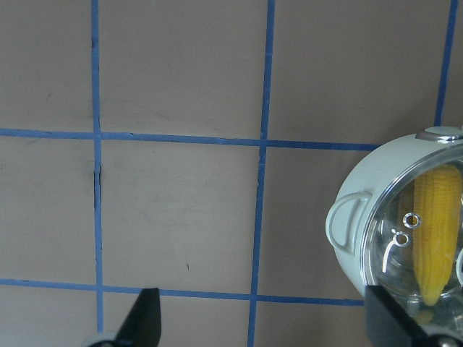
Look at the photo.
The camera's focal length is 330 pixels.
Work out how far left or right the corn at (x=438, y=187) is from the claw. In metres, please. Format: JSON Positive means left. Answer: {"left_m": -0.223}
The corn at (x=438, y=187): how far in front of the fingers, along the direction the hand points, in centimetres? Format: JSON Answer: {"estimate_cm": 22.6}
